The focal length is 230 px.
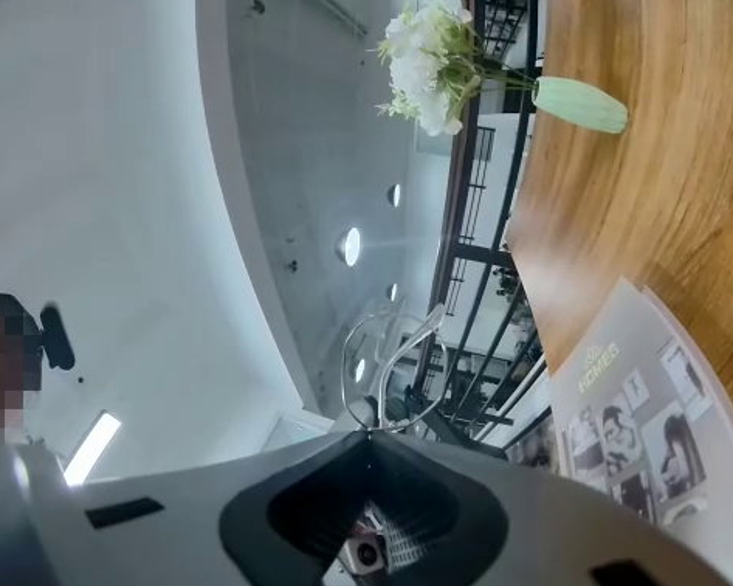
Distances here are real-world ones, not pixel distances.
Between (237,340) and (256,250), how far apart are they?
1.195 m

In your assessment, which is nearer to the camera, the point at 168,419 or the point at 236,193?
the point at 236,193

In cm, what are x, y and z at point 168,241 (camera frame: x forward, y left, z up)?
(165.6, 167.6, 48.4)

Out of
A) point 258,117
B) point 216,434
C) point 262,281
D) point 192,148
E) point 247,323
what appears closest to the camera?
point 192,148

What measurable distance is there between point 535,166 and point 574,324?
18.25 inches

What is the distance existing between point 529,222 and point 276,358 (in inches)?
84.09

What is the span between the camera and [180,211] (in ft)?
4.614

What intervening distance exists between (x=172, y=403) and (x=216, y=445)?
74.4 cm

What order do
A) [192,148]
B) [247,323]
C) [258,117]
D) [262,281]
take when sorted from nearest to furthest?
[192,148], [262,281], [247,323], [258,117]

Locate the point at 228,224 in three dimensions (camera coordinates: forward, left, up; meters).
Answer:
(1.286, 0.820, 0.428)

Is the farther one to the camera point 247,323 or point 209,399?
point 209,399

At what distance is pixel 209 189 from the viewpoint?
119.5cm

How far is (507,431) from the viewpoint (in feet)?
5.538

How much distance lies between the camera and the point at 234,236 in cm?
132.3

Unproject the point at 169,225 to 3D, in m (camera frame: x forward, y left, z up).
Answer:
(1.537, 1.546, 0.573)

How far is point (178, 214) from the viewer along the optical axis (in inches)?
56.38

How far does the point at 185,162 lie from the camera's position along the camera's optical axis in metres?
1.139

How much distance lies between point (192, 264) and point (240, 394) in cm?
182.0

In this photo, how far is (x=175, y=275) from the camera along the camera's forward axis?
6.205ft

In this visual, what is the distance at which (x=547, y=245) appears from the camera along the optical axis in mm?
402

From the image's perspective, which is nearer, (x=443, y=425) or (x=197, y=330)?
(x=443, y=425)

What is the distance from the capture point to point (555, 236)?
373mm

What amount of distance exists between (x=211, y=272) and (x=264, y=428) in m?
1.841
